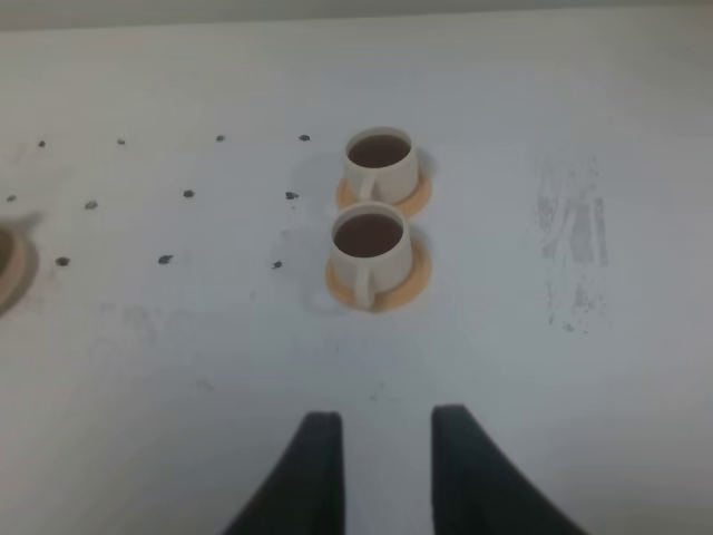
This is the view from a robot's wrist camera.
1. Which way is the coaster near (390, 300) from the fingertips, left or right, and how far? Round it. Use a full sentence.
Compared with the fingertips, the coaster near (390, 300) sits off to the side by 0.02 m to the right.
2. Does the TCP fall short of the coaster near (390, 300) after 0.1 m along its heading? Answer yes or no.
yes
